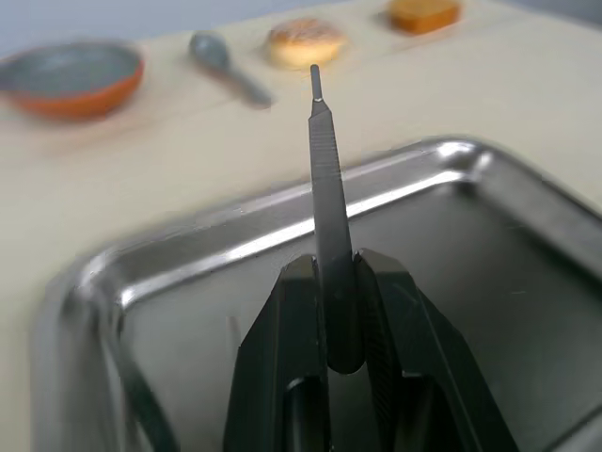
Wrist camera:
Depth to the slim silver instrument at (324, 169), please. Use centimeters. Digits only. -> 11.2
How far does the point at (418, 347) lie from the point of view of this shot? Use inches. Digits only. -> 2.4
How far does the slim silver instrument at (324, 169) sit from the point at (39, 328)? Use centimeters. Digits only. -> 16.7
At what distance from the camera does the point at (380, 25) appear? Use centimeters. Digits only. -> 50.9
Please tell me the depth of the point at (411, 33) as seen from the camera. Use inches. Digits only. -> 19.3
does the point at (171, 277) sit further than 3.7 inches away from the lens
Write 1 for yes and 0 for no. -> 1
